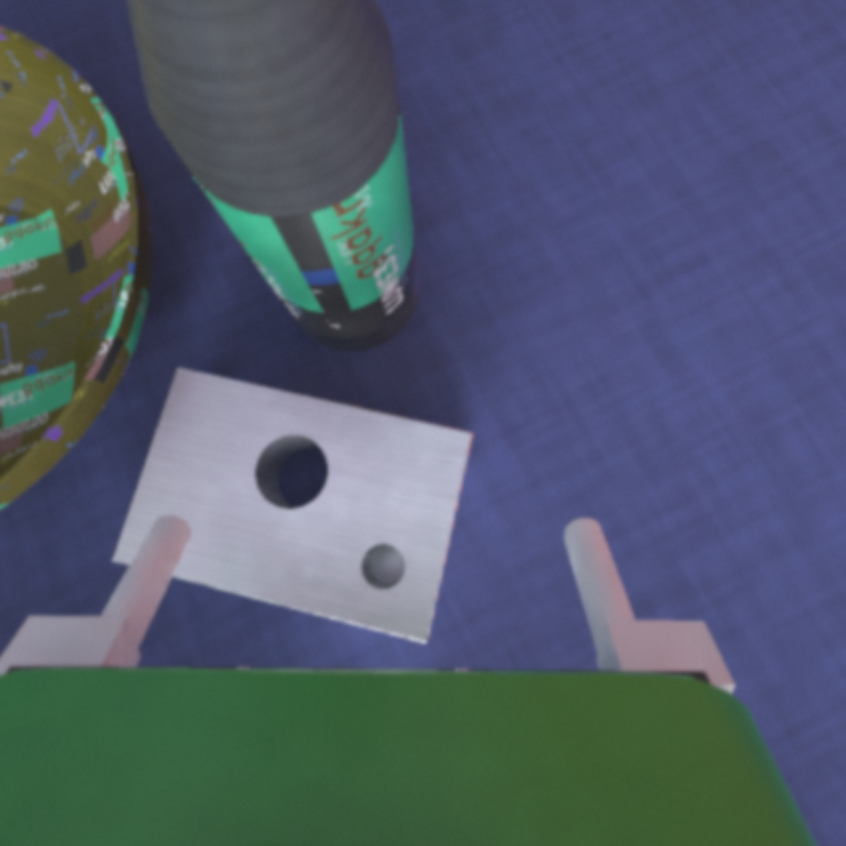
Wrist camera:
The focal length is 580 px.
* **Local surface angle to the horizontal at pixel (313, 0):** 71°
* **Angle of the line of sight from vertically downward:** 11°
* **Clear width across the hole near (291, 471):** 2.1 cm
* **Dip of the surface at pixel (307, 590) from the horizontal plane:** 0°
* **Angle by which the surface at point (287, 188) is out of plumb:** 0°
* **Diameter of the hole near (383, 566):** 1.2 cm
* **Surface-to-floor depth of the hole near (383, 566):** 1.9 cm
